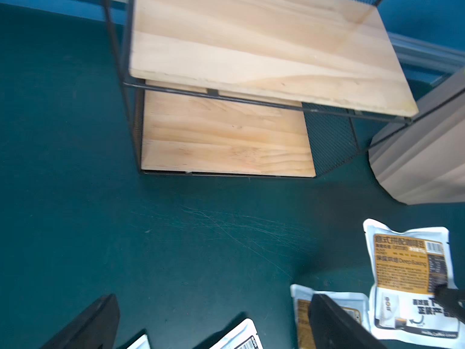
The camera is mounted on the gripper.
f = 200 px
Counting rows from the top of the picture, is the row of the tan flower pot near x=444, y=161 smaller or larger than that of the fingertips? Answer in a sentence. The row number is smaller for the tan flower pot near x=444, y=161.
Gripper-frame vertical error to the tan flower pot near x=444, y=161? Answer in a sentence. The up/down offset of the tan flower pot near x=444, y=161 from the tool axis, in the gripper's own frame, is 0.9 inches down.
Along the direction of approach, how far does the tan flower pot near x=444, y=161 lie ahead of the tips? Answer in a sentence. Ignoring sideways offset, the tan flower pot is ahead of the fingertips along the approach axis by 7.5 inches.
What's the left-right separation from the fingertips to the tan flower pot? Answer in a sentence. Centering the tool tip on the tan flower pot calls for a sideways translation of 12.3 inches to the right.
